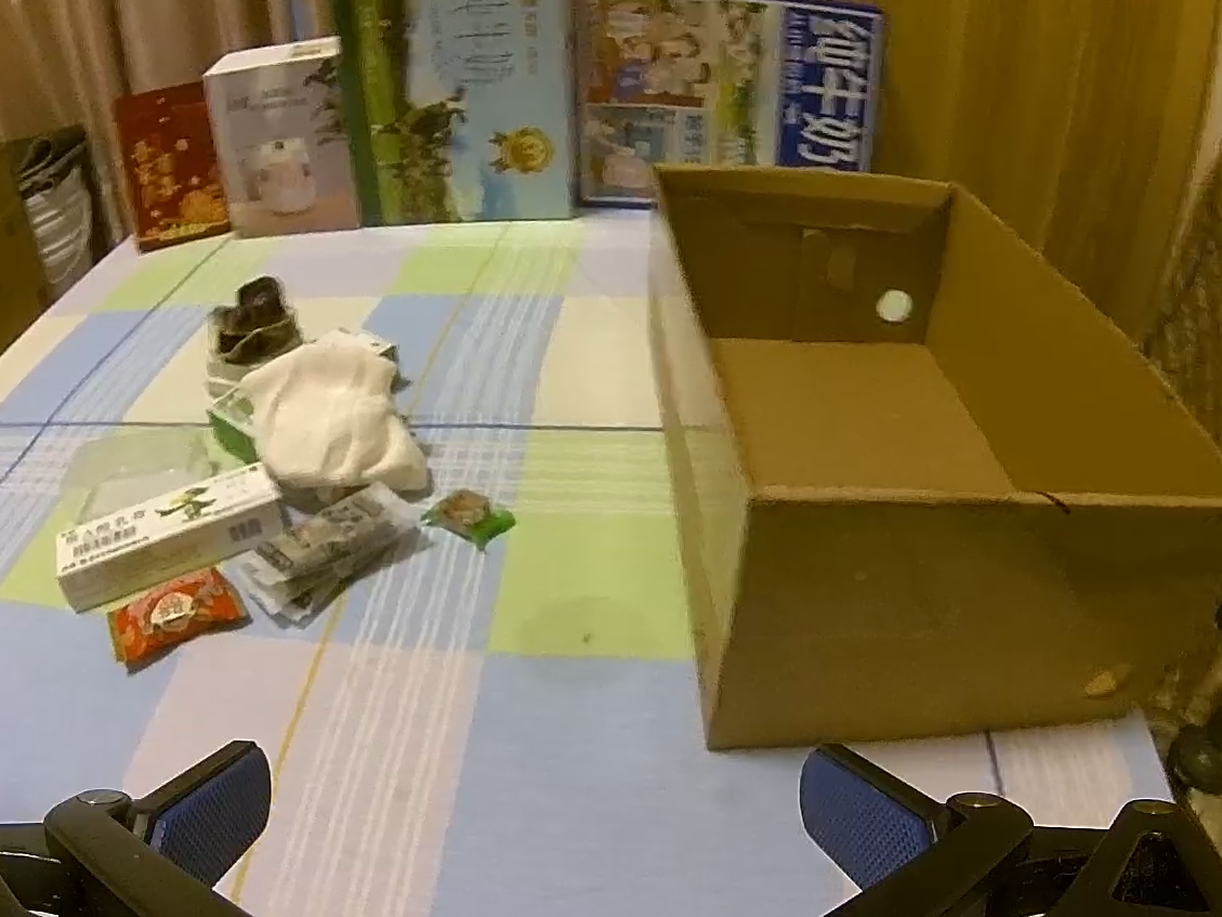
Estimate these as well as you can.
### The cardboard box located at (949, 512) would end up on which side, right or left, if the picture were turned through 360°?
right

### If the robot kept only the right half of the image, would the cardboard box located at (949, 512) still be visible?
yes

